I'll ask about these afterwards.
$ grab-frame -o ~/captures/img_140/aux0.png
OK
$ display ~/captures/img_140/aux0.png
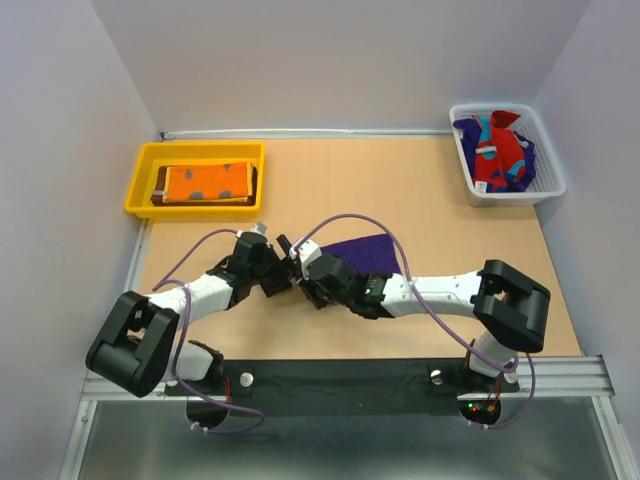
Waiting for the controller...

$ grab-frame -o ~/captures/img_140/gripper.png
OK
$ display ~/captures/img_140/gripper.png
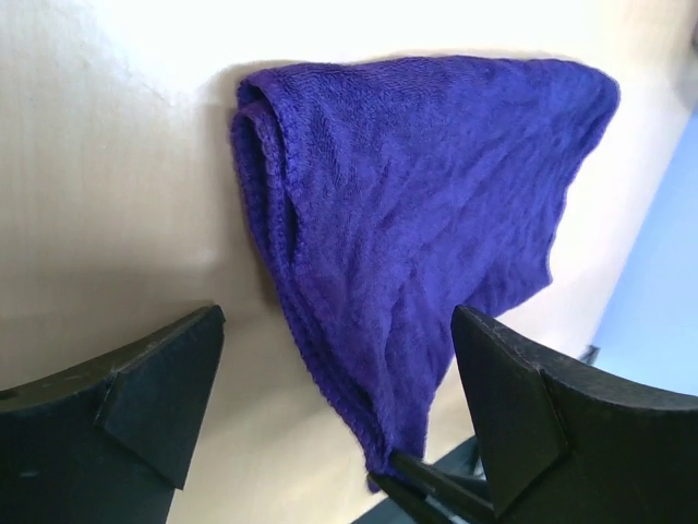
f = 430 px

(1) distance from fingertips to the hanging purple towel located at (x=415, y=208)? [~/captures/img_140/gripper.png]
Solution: 7.3 cm
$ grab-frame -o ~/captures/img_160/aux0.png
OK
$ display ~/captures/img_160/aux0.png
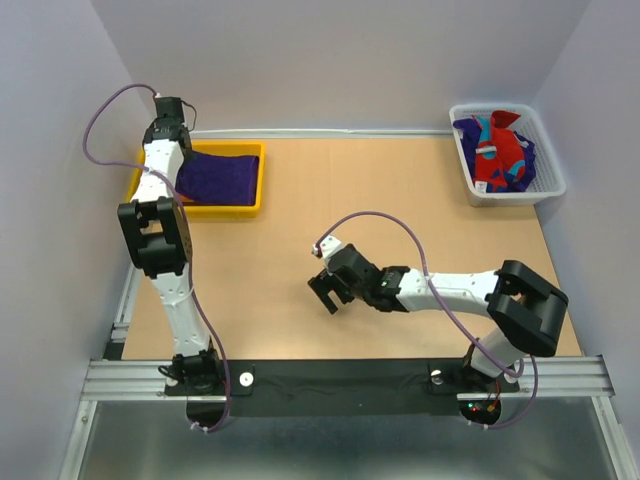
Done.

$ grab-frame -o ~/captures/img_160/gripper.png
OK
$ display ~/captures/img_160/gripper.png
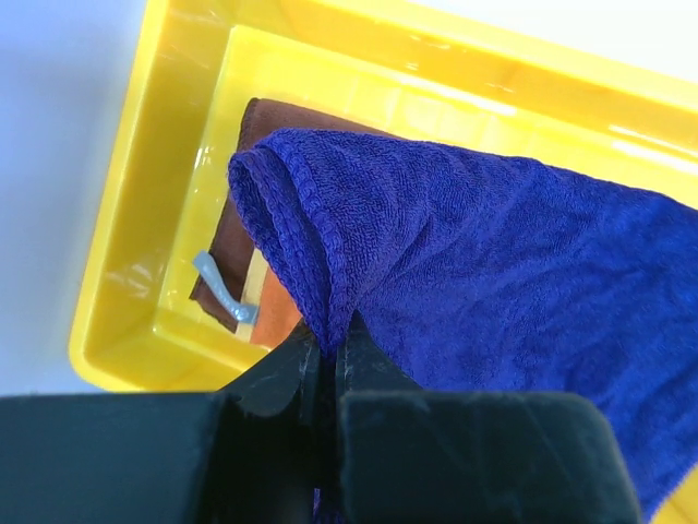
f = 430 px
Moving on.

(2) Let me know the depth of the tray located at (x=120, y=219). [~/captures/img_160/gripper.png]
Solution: 24.2 cm
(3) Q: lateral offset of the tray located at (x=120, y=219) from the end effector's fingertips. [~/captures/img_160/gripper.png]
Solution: left by 12.6 cm
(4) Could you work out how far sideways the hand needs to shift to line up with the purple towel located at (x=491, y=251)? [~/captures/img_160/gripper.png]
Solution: right by 7.5 cm
